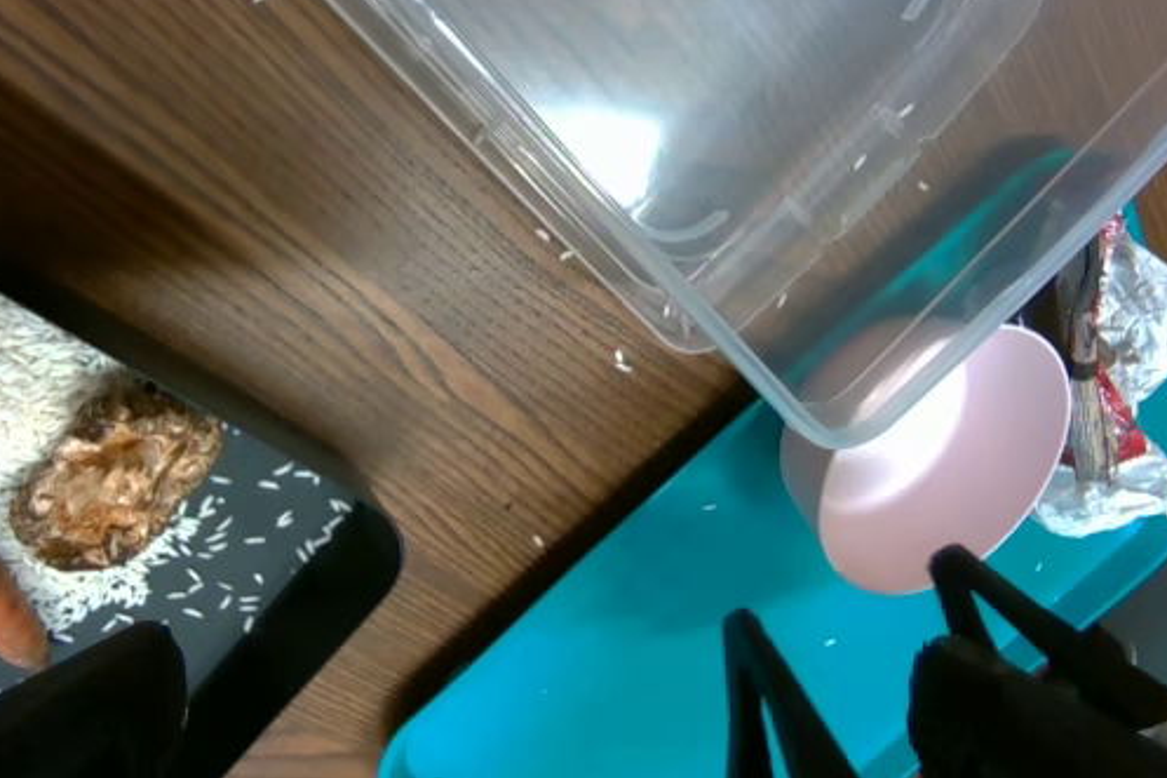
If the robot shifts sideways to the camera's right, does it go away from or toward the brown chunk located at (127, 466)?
Away from.

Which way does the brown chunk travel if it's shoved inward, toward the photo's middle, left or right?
Right.

